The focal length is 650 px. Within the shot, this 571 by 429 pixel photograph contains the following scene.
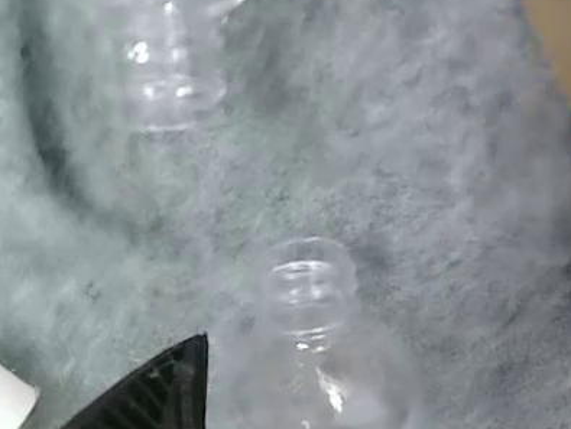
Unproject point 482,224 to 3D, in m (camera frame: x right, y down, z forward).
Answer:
(0.043, 0.002, 0.144)

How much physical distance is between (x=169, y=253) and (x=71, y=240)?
2.1cm

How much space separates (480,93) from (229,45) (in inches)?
2.02

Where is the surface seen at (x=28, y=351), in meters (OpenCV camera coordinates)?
(-0.058, 0.031, 0.145)

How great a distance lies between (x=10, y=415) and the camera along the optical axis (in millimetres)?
132

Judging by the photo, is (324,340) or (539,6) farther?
(324,340)

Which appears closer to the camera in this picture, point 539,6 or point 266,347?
point 539,6

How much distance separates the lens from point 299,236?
0.141 metres

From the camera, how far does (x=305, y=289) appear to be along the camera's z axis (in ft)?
0.477

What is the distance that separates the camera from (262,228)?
5.50 inches

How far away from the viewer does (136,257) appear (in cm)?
14.0

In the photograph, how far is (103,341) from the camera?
14.6 cm

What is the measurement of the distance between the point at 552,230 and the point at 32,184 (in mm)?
112

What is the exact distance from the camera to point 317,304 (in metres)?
0.147

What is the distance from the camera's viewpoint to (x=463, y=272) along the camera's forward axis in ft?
0.485

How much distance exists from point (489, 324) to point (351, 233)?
42 millimetres

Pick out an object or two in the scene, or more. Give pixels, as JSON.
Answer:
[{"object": "clear uncapped plastic bottle", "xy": [324, 408]}]

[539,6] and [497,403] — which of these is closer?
[539,6]
